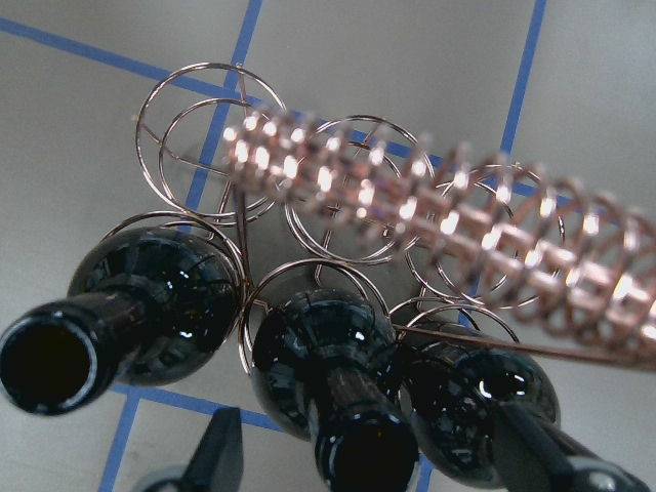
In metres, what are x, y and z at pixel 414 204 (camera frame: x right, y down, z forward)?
(0.035, -0.017, 0.208)

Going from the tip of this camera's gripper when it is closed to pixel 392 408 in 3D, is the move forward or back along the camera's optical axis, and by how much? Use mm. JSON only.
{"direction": "back", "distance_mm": 30}

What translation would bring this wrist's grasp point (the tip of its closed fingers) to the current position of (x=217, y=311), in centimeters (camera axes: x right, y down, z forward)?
(-6.3, -3.0, 5.2)

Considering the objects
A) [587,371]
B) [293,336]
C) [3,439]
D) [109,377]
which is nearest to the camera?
[109,377]

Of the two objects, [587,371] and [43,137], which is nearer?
[43,137]

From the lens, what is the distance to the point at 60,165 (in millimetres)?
358

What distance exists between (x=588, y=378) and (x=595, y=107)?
0.237 metres

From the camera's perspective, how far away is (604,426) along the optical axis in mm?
403

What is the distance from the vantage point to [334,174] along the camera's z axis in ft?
0.351

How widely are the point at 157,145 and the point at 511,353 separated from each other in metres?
0.294

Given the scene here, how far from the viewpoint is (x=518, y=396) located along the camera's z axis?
0.211 metres

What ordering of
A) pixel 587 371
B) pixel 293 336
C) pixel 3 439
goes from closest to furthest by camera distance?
1. pixel 293 336
2. pixel 3 439
3. pixel 587 371

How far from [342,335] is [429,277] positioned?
7.93 inches

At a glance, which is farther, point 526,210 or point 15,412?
point 526,210

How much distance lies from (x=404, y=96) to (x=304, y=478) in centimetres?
31.7

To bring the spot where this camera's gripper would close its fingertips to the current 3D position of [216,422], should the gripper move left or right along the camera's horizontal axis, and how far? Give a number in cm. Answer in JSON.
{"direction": "left", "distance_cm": 4.5}

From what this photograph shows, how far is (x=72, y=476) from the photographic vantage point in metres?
0.348

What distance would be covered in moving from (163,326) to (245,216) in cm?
19.7

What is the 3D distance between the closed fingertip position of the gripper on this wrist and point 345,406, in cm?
3.2

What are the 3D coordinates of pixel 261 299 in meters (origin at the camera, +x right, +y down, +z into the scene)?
(-0.056, 0.044, 0.370)

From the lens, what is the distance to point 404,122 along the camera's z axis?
394 mm

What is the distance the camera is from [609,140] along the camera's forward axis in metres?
0.418

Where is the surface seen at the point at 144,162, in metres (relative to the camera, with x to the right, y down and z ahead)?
(-0.147, -0.062, 0.366)

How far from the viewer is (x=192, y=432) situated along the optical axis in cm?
36.1

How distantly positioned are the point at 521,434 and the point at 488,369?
96 millimetres

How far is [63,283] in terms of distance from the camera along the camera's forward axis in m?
0.355
